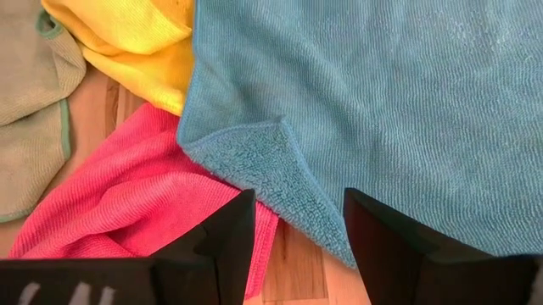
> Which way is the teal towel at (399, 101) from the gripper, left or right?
right
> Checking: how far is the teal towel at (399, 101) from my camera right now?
19.2 centimetres
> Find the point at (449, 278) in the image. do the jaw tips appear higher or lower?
higher
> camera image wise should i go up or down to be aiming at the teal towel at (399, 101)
up
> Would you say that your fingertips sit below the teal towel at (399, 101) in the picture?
yes
